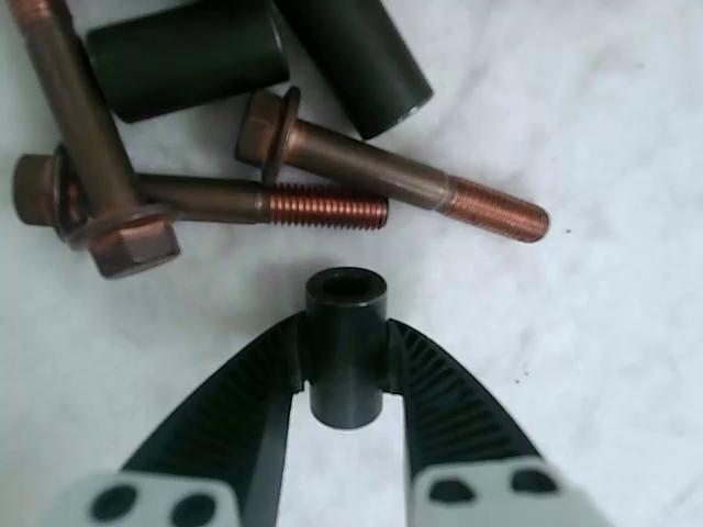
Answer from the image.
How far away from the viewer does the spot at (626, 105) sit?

Approximately 0.123 m.

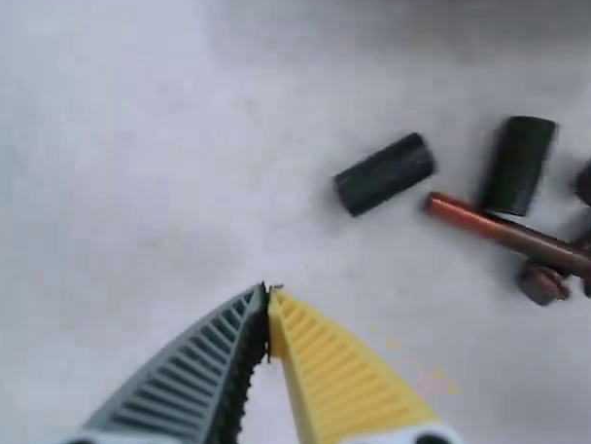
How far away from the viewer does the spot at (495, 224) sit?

Approximately 0.161 m.

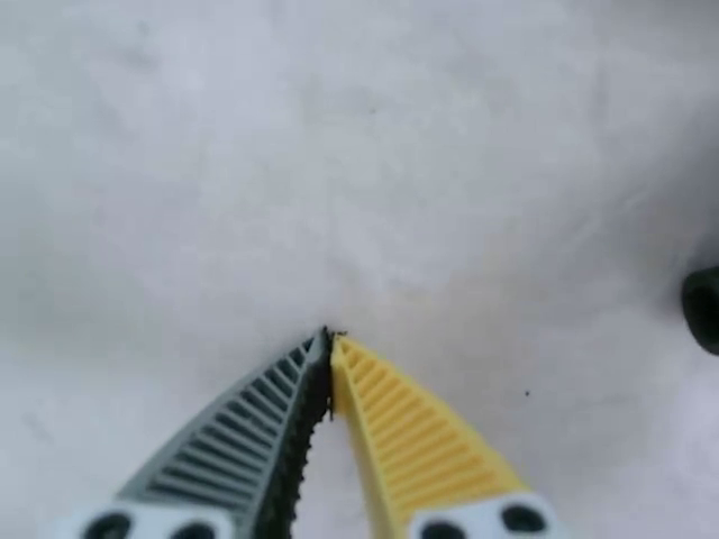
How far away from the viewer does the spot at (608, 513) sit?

Approximately 0.149 m.

